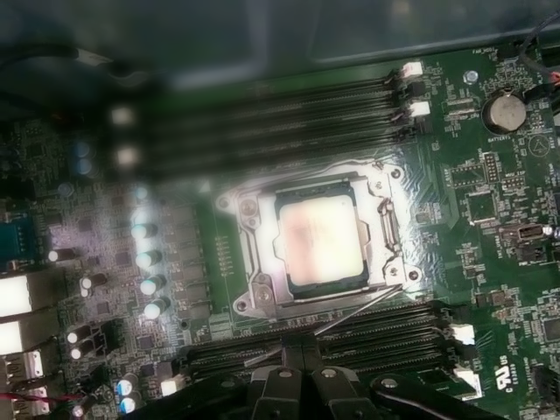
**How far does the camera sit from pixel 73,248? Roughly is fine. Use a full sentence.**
The depth of pixel 73,248 is 18cm.

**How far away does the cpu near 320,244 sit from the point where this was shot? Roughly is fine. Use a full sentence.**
The z-distance from the camera to the cpu near 320,244 is 18cm.

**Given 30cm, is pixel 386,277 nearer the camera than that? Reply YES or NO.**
YES.

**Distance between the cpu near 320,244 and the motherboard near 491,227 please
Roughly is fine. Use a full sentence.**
The vector from the cpu near 320,244 to the motherboard near 491,227 has a length of 10cm.

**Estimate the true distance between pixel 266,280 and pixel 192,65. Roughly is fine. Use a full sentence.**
As the crow flies, pixel 266,280 to pixel 192,65 is 11cm.

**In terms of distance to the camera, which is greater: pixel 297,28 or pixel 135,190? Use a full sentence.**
Comparing pixel 135,190 and pixel 297,28, the more distant object is pixel 135,190.

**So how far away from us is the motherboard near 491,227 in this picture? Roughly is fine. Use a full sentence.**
From the viewpoint of this photo, the motherboard near 491,227 is 19cm away.

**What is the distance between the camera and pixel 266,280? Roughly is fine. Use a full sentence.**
The depth of pixel 266,280 is 18cm.

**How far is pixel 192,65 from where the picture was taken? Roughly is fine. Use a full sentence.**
In this image, the depth of pixel 192,65 is roughly 17cm.

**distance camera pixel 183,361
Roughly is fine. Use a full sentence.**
Looking through the camera, pixel 183,361 is about 17cm away.

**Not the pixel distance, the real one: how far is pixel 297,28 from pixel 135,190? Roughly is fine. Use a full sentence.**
Pixel 297,28 and pixel 135,190 are 11cm apart.

